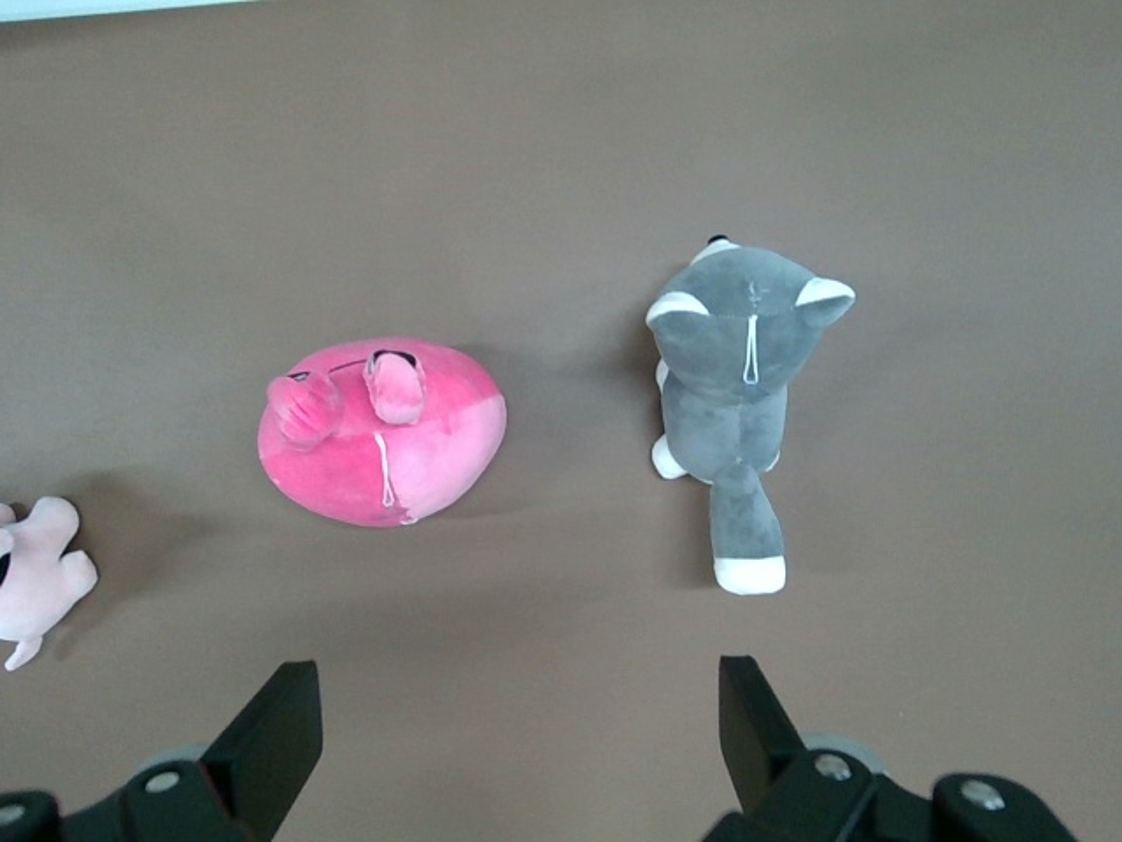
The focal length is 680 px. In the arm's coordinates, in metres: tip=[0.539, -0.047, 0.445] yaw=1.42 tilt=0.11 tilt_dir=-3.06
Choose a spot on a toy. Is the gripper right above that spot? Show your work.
Toy: at (379, 430)
Where the gripper would land: (562, 485)
Offset right in the picture ≈ -0.119 m
Offset up in the picture ≈ 0.054 m
Picture right, in the arm's axes = (cos(yaw), sin(yaw)) = (cos(1.42), sin(1.42)) = (0.150, 0.989)
Picture up, in the arm's axes = (-sin(yaw), cos(yaw)) = (-0.989, 0.150)
Move = offset right · picture right + offset up · picture up = -0.119 · (0.150, 0.989) + 0.054 · (-0.989, 0.150) = (-0.071, -0.110) m
Target = tip + move = (0.539, -0.047) + (-0.071, -0.110) = (0.468, -0.157) m
Length of the move = √((-0.071)² + (-0.110)²) = 0.131 m
Lined up (within 0.02 m)? 0.131 ≥ 0.02, so no
